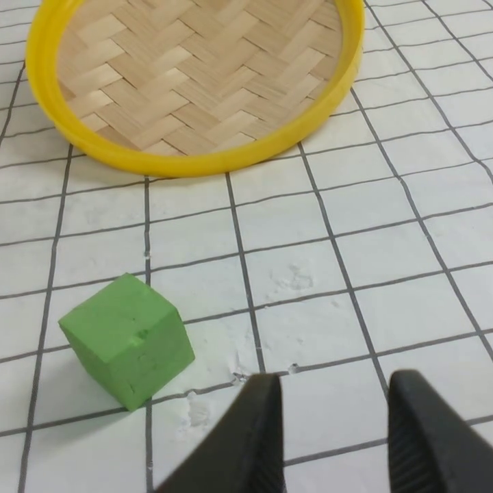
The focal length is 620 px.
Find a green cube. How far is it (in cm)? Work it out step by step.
Pixel: (127, 339)
Endpoints: (95, 293), (166, 384)
Size in pixels = √((166 − 95)² + (384 − 293)²) = 115 px
Actual size ≈ 4.5 cm
Distance = focal length × actual size / size in pixels = 620 × 4.5 / 115 = 24.3 cm
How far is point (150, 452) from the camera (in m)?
0.23
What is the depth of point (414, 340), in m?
0.26
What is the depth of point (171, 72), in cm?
41.1
